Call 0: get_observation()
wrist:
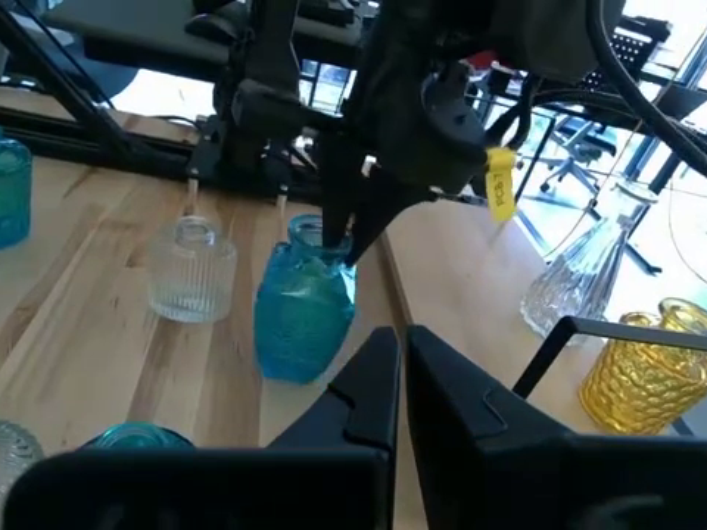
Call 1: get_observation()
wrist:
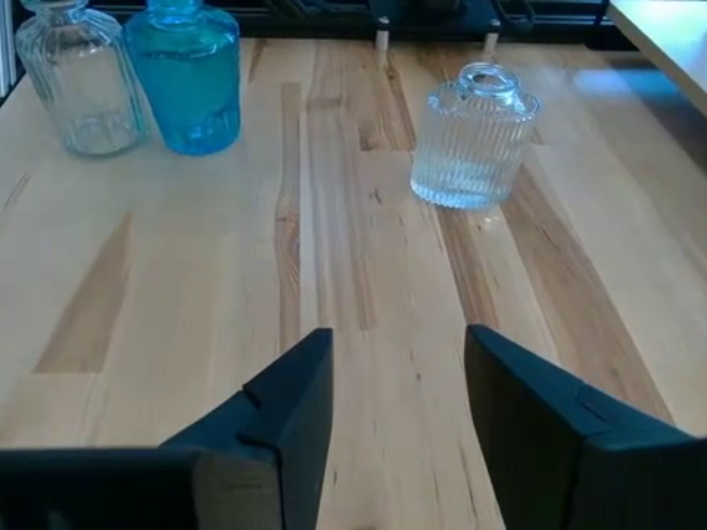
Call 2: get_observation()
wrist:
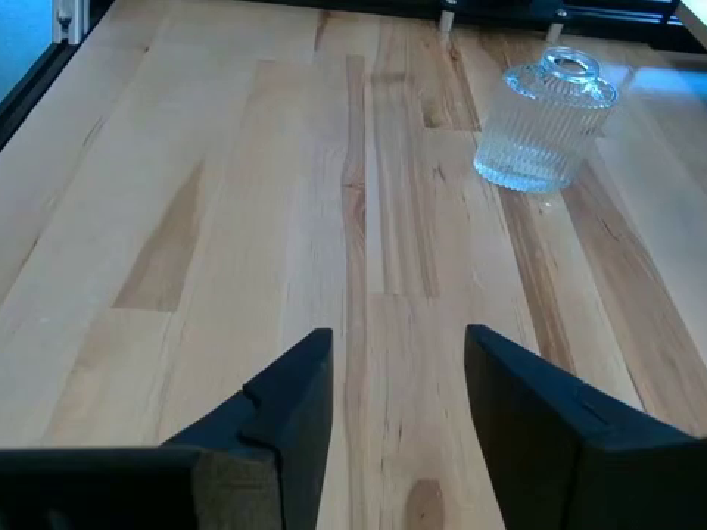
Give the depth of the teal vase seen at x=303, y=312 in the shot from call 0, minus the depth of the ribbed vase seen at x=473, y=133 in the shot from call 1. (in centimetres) 4.8
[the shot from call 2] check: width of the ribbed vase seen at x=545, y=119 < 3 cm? Nope.
